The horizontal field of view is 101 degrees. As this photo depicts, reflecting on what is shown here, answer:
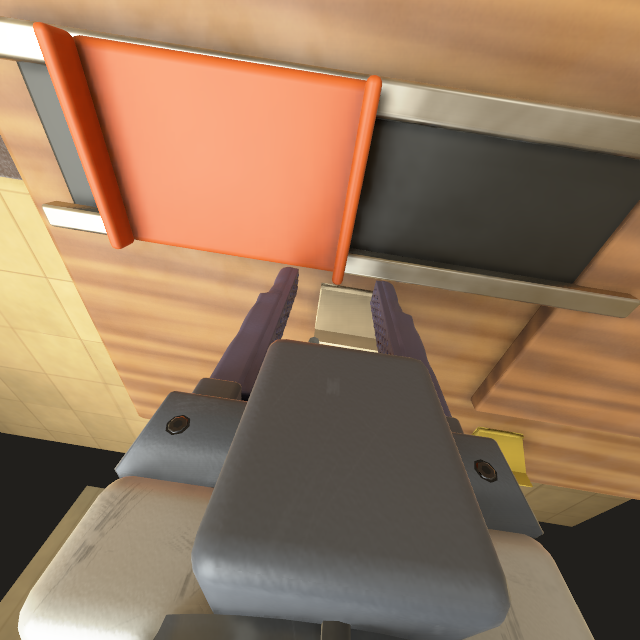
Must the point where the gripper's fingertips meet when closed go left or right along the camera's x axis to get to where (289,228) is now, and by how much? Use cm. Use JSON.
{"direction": "left", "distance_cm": 2.9}

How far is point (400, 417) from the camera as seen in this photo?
39 mm

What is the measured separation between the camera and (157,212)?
16.6 centimetres

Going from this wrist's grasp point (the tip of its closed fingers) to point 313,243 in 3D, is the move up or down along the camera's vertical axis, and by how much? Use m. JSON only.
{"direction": "up", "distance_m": 0.028}

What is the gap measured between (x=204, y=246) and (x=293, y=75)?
0.11m

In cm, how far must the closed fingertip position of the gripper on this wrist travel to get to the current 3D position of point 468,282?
9.5

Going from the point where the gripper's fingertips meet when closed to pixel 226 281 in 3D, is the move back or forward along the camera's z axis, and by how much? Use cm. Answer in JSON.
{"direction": "forward", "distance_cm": 6.4}

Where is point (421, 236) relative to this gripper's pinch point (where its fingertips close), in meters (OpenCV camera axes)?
(0.060, -0.036, 0.013)

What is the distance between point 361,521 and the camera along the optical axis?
27 millimetres

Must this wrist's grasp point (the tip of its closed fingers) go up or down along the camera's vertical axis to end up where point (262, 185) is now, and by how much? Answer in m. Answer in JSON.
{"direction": "up", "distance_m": 0.056}

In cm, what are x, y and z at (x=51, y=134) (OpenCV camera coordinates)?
(-17.0, -11.8, 16.6)

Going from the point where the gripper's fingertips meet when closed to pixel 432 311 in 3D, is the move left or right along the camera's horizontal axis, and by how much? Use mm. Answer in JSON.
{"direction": "right", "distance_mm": 88}

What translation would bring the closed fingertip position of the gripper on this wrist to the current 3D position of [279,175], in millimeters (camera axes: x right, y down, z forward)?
(-33, -60, -20)

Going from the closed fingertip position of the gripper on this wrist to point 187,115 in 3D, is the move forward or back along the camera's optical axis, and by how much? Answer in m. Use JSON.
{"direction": "back", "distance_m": 0.032}

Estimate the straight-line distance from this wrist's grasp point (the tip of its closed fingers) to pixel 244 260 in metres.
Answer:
0.09

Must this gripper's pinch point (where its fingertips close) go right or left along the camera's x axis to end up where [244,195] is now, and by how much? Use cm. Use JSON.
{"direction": "left", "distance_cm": 5.5}

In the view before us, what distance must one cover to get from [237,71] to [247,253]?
9.0 centimetres

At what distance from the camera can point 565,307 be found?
0.19 metres

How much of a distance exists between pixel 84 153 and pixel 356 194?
14.3cm

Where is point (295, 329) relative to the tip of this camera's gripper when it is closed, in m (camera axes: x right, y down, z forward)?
(-0.034, 0.031, 0.088)
